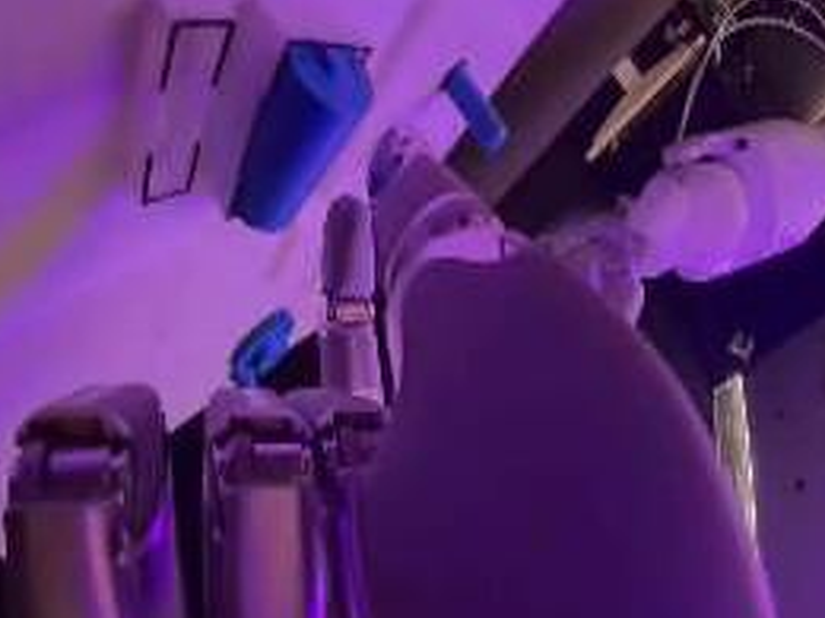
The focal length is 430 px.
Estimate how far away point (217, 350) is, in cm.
29.7
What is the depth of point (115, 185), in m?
0.120
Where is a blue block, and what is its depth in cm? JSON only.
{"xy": [318, 93], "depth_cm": 12.0}
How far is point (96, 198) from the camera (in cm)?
11.6
